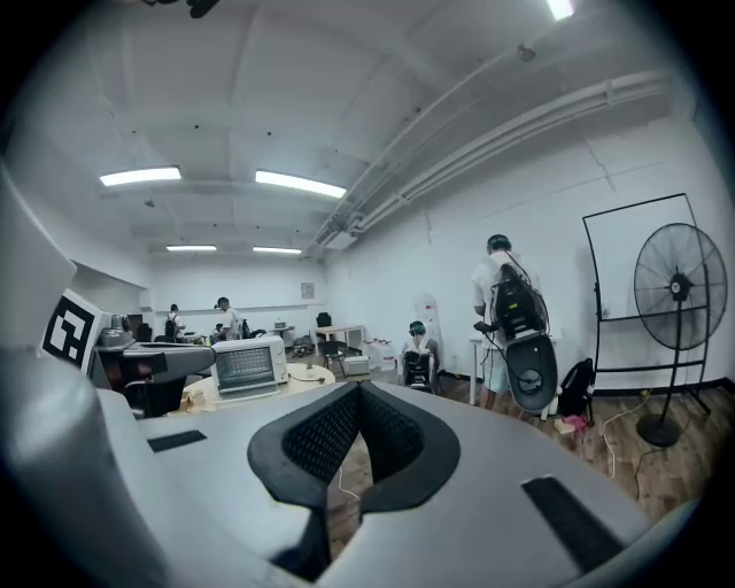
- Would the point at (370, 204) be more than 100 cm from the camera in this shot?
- yes
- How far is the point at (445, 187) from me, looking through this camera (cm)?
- Somewhere near 230.3 cm.
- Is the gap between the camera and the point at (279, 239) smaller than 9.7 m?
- yes
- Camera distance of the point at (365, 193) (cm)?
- Its depth is about 313.3 cm.
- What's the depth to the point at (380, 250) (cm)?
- It's 363.2 cm away.
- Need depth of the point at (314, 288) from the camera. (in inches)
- Roughly 228.8 in from the viewpoint.
